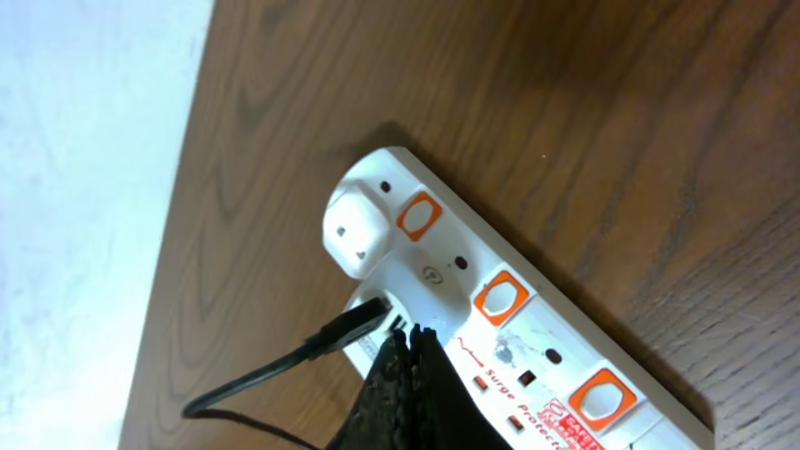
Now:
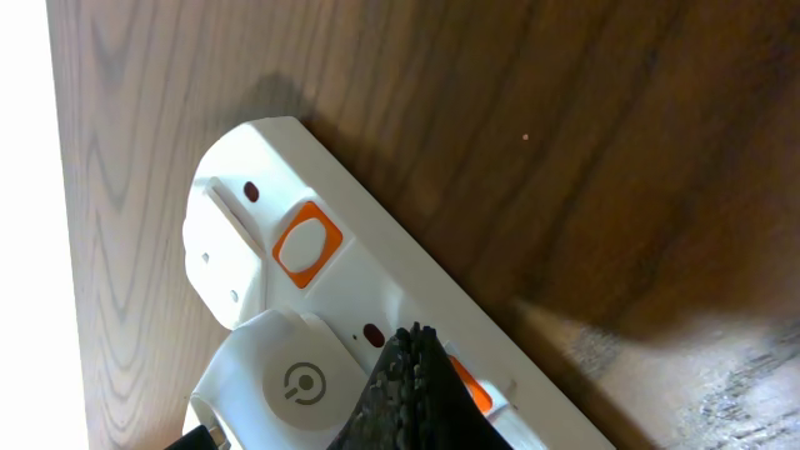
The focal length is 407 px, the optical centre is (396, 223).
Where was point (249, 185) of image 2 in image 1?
[384, 183]
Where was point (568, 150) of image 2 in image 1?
[565, 161]
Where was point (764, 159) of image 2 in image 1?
[650, 162]
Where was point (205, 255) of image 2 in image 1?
[341, 230]
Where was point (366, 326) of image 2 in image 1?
[457, 258]
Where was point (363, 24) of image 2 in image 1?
[455, 98]
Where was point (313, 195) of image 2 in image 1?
[424, 188]
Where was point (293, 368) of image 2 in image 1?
[425, 268]
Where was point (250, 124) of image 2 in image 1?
[385, 149]
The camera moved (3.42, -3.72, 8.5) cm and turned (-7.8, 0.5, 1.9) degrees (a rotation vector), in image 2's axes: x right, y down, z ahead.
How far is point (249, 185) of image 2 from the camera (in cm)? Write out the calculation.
Match in image 1: (384, 183)
Lens distortion: small
Without the rotation = (384, 183) rotated by (7.8, -0.5, -1.9) degrees = (378, 126)
Parallax in x = 378 − 249 = 129 px
Pixels from centre = 378 − 396 = -18 px
Depth = (focal length × move right − pixels from centre × move ahead) / parallax = (407 × 3.42 − (-18) × 8.5) / 129 = (1391.94 − (-153)) / 129 = 1544.94 / 129 = 12.0 cm
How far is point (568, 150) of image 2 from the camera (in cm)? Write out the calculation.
Match in image 1: (565, 161)
Lens distortion: small
Without the rotation = (565, 161) rotated by (7.8, -0.5, -1.9) degrees = (563, 97)
Parallax in y = 97 − 150 = -53 px
Pixels from centre = 97 − 223 = -126 px
Depth = (focal length × move down − pixels from centre × move ahead) / parallax = (407 × (-3.72) − (-126) × 8.5) / (-53) = (-1514.04 − (-1071)) / (-53) = -443.04 / (-53) = 8.4 cm
